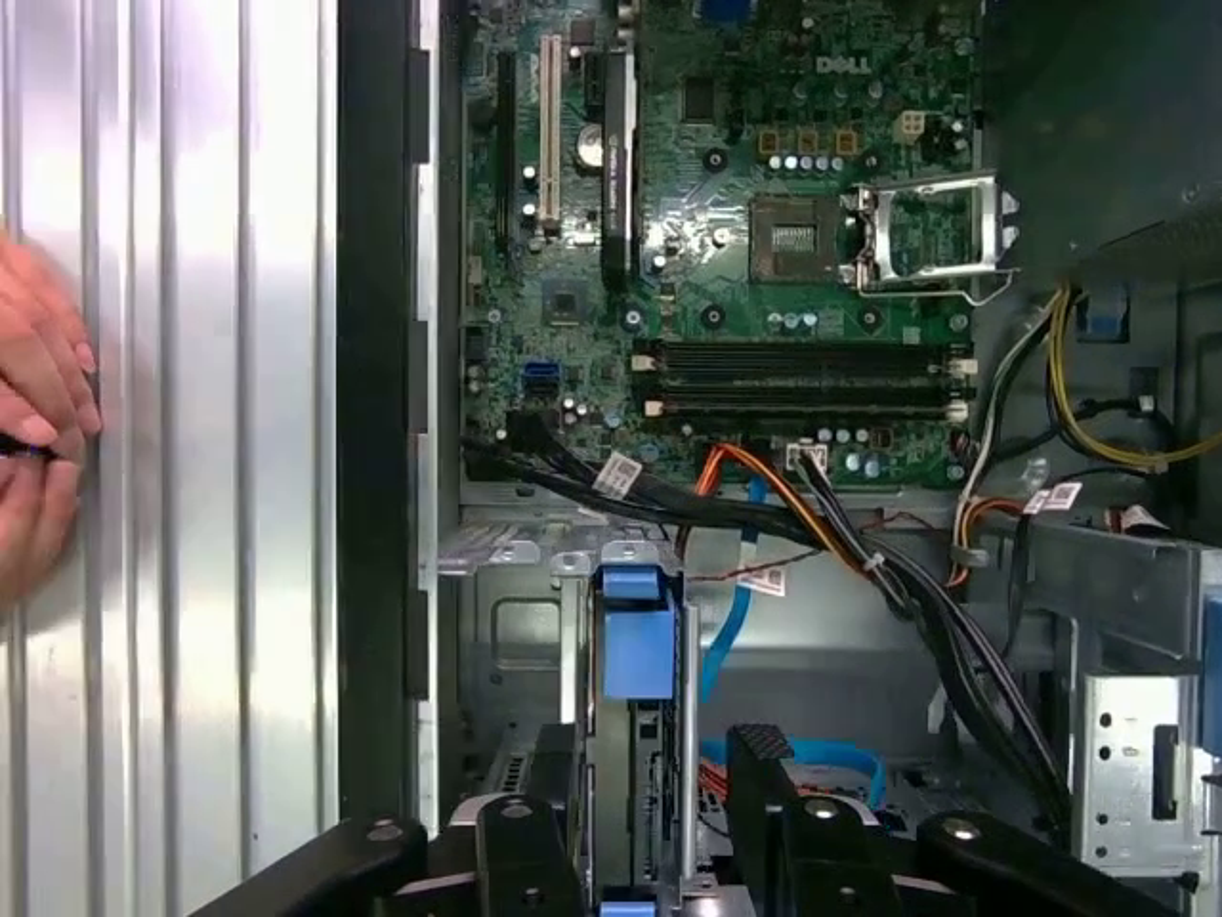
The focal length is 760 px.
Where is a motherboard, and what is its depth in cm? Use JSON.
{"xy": [694, 281], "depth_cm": 36.5}
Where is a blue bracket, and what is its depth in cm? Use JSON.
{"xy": [638, 602], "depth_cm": 23.2}
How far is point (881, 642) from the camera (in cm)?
38.6
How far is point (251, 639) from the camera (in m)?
0.389
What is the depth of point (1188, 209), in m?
0.237
